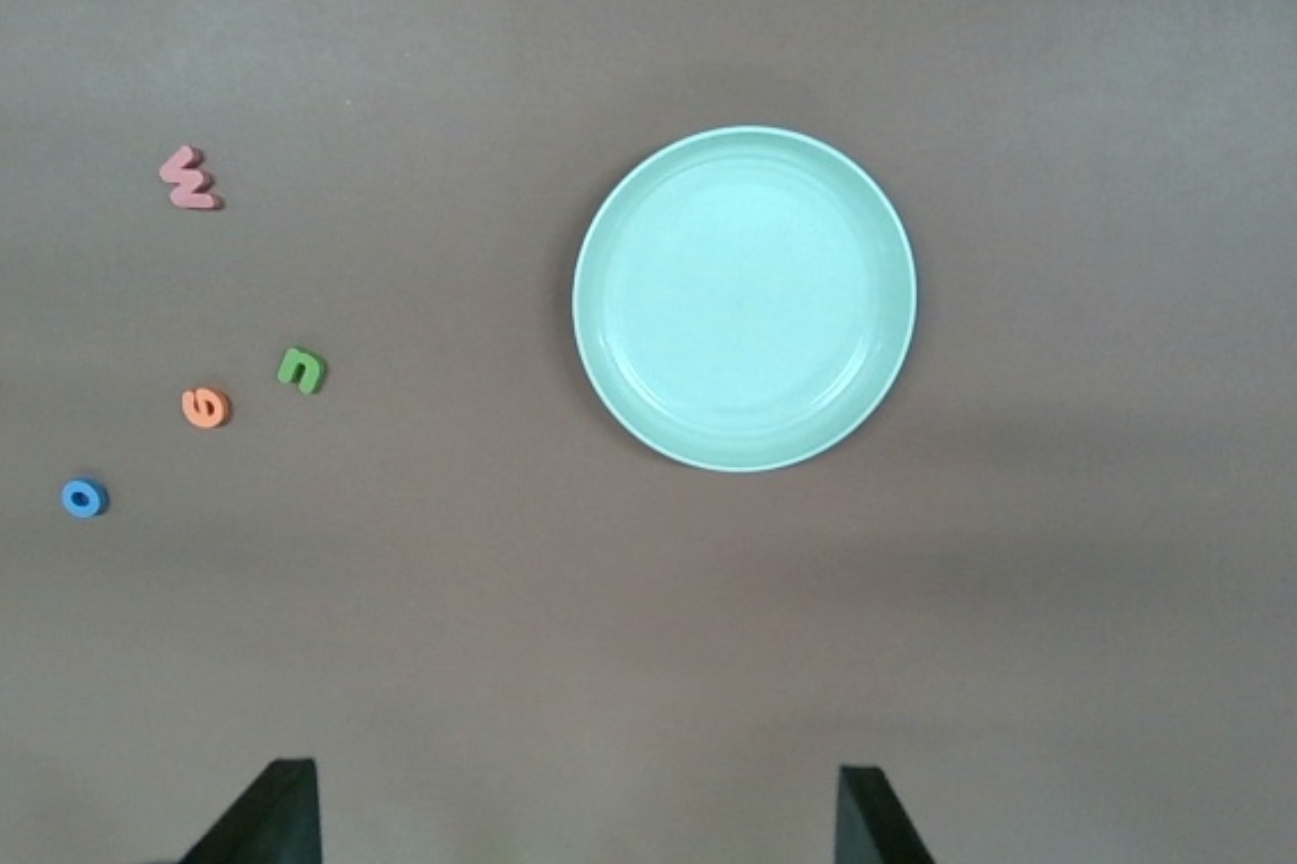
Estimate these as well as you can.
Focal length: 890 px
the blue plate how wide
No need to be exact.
approx. 0.20 m
